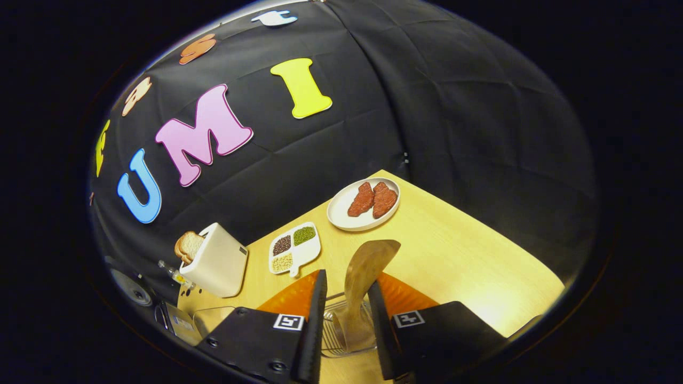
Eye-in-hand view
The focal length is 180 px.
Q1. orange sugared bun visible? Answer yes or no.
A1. no

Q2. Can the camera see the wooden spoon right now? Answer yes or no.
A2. yes

